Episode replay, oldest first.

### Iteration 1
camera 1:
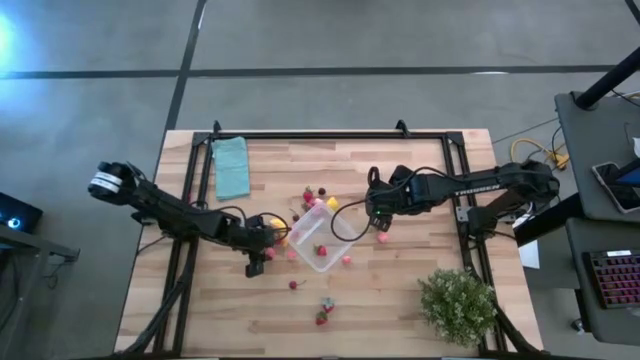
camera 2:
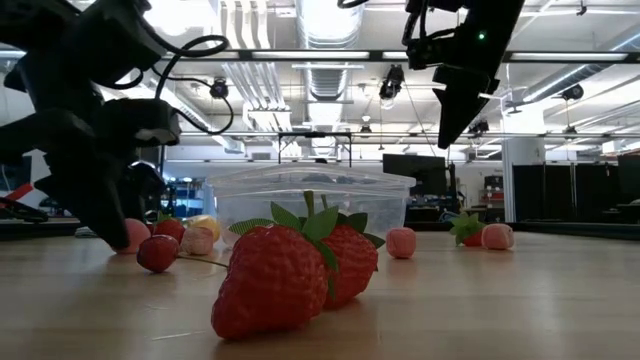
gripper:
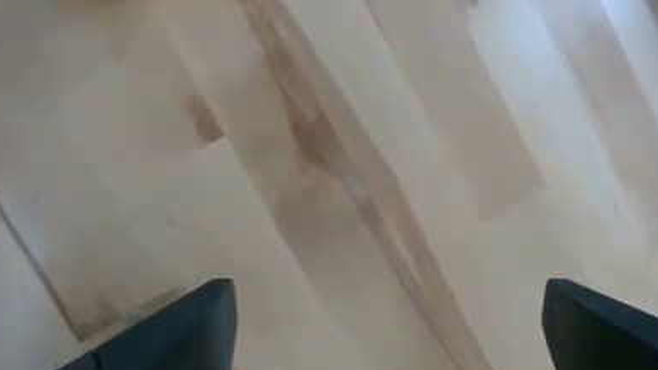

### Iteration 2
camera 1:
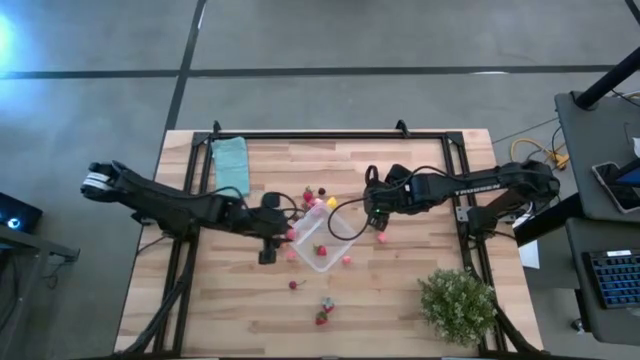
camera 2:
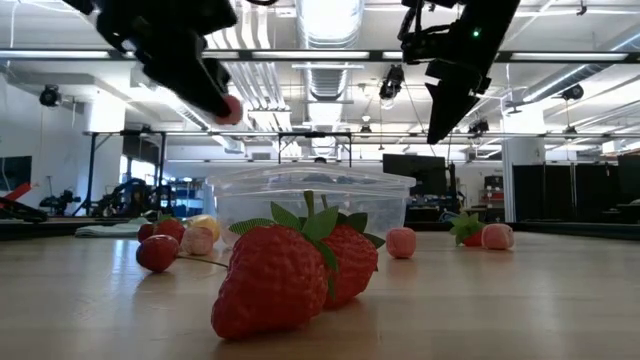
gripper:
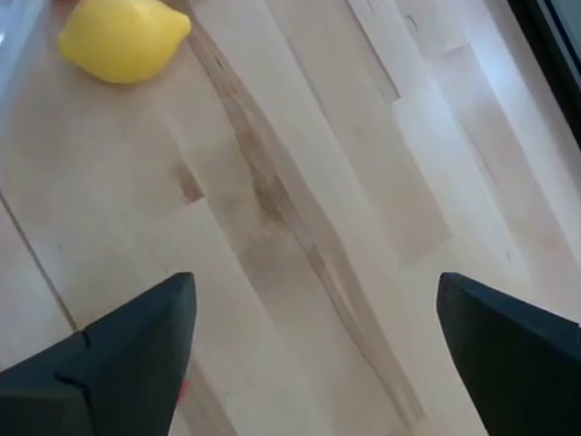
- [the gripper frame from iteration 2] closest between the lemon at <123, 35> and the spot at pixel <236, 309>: lemon at <123, 35>
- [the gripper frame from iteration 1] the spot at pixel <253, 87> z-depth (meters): 0.240
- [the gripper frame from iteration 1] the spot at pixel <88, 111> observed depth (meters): 0.220
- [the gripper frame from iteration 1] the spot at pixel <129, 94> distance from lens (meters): 0.225
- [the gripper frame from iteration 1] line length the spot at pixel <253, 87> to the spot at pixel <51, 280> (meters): 0.110
